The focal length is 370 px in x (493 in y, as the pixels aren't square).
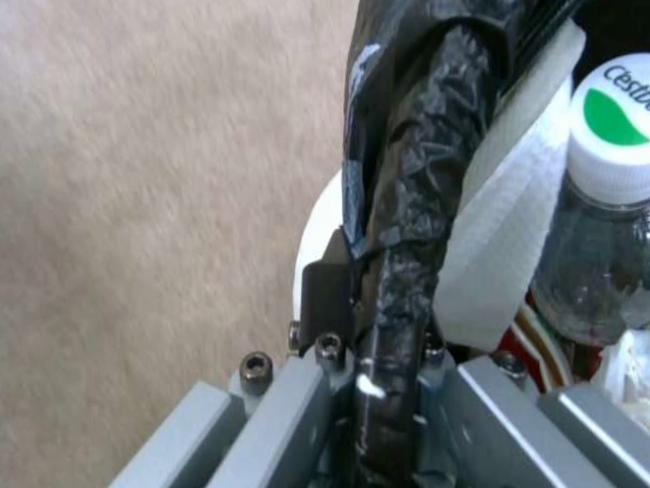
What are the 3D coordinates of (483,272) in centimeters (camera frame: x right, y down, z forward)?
(5.5, 0.7, 12.9)

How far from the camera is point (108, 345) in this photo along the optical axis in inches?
16.52

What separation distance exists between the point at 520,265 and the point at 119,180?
1.630ft

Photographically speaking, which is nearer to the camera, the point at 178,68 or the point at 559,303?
the point at 559,303

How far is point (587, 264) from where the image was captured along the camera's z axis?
5.59 inches

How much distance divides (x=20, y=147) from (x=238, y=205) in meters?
0.27

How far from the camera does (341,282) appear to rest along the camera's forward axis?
0.12 metres

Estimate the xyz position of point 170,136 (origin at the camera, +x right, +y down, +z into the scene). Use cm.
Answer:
(-21.9, -11.5, 52.9)

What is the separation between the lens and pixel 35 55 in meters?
0.51

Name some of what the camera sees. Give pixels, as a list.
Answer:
- clear bottle [619, 211]

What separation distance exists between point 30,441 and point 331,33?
63.5 centimetres

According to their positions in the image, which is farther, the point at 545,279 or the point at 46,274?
the point at 46,274

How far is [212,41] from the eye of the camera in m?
0.61

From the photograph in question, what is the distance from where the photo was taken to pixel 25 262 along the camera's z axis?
0.42 metres

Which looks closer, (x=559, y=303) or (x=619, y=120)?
(x=619, y=120)

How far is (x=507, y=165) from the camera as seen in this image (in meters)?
0.11

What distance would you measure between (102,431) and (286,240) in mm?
278

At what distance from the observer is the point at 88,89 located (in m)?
0.51
